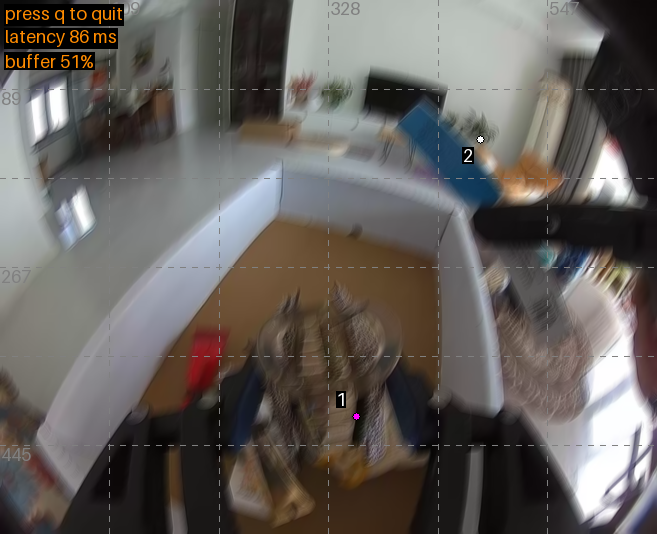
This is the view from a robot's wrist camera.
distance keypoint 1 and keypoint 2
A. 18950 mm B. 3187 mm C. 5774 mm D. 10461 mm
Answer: B. 3187 mm
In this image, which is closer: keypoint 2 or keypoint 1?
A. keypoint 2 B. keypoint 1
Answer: B. keypoint 1
